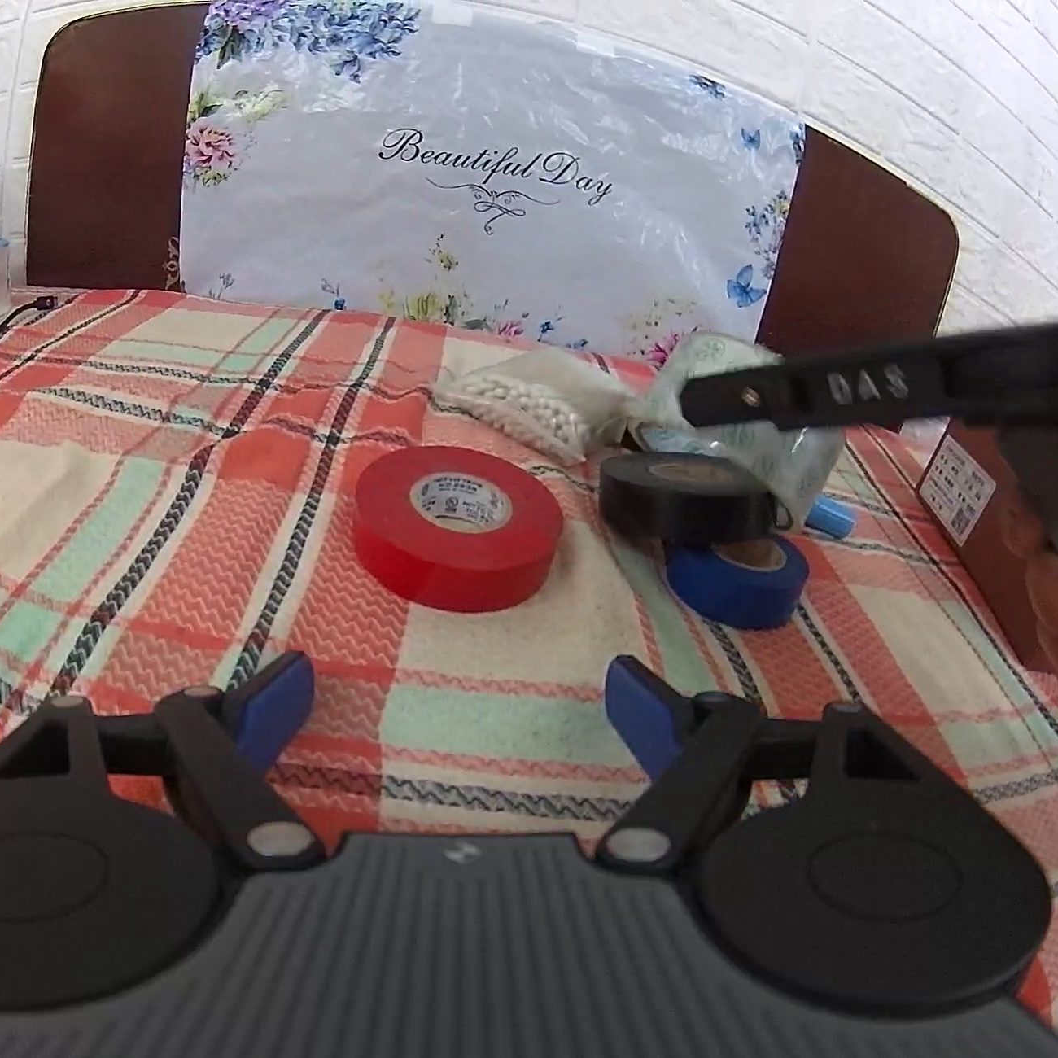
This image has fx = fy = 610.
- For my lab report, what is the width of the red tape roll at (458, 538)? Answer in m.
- roughly 0.066 m
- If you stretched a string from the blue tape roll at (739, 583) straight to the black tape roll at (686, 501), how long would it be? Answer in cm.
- roughly 3.5 cm
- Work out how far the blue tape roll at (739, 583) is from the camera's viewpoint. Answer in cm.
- roughly 19.4 cm
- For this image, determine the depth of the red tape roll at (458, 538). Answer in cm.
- roughly 18.8 cm
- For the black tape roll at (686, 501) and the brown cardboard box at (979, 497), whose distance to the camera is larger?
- the brown cardboard box
